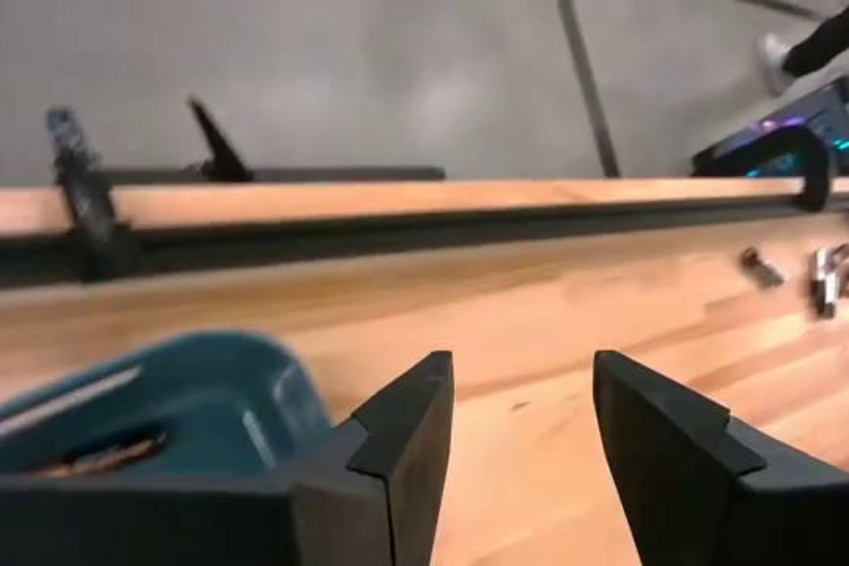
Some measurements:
Q: How far off are the gripper fingertips from the black frame rail at (109, 250) in cm? A rough figure will do.
A: 20 centimetres.
Q: You're trying to reach the teal bin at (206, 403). Move left or right?
A: Left.
Q: How far is the teal bin beyond where the jaws currently end, along the gripper axis in cm? A rough figure will do.
A: 11 centimetres.
